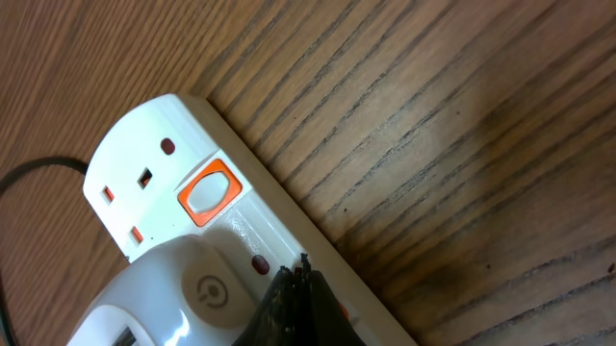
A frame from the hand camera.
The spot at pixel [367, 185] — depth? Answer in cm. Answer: Around 11.1 cm.
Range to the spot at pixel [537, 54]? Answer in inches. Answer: Close to 3.4 in.
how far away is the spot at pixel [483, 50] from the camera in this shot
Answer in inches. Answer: 3.6 in.
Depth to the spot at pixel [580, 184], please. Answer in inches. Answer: The depth is 3.4 in.
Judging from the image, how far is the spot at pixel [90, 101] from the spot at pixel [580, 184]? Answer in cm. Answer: They're about 21.4 cm apart.
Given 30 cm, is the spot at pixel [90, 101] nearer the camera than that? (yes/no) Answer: Yes.
